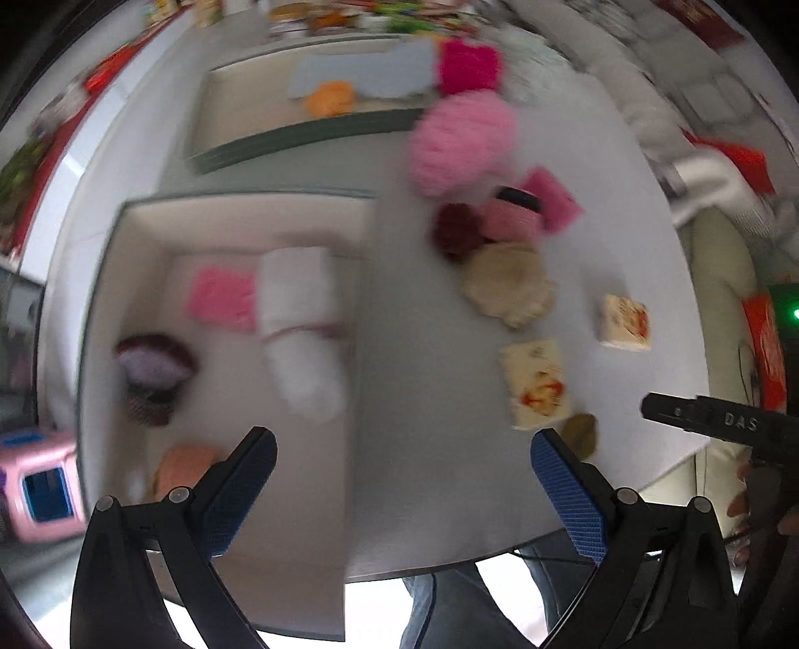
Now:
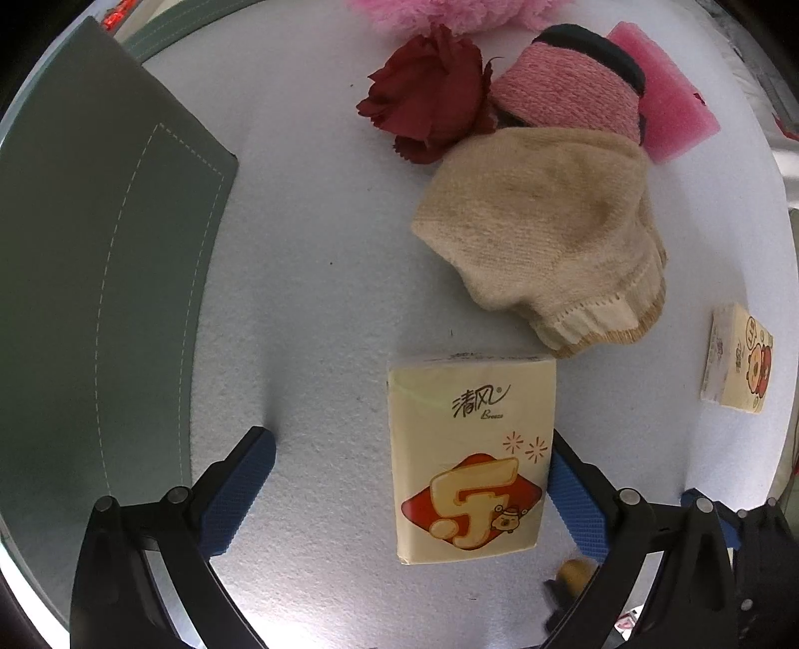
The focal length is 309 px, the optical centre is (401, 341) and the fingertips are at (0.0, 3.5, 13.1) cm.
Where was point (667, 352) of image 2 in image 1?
[569, 319]
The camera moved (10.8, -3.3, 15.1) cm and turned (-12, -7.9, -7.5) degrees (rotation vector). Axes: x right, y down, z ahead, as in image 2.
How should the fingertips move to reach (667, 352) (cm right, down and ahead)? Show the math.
Same point in image 1: (569, 319)
Lens distortion: too large to triangulate
Depth ~ 12.5 cm
Right of the camera ~ 14.9 cm
Down from the camera ~ 0.6 cm
Offset = (right, down, depth) - fingertips = (14.9, 0.6, 12.5) - (0.0, 3.5, 13.1) = (14.9, -2.9, -0.6) cm
Would closing now pinch that exact spot? no
